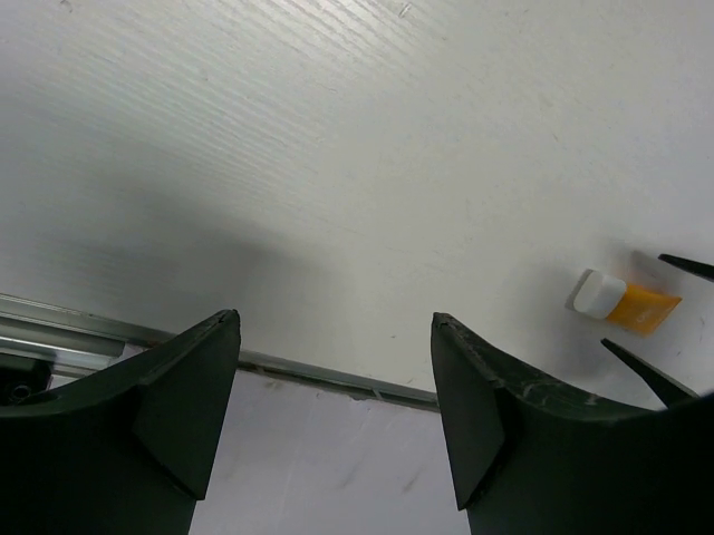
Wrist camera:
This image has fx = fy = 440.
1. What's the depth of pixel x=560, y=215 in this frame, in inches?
11.7 in.
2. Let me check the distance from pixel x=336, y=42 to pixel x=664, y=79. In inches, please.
Roughly 8.6 in in a straight line.
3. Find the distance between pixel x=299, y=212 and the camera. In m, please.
Depth: 0.236 m.
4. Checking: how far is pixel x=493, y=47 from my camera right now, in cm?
About 22.9 cm from the camera.
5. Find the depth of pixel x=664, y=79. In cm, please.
I'd say 27.4 cm.
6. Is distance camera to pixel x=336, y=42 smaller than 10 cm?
no
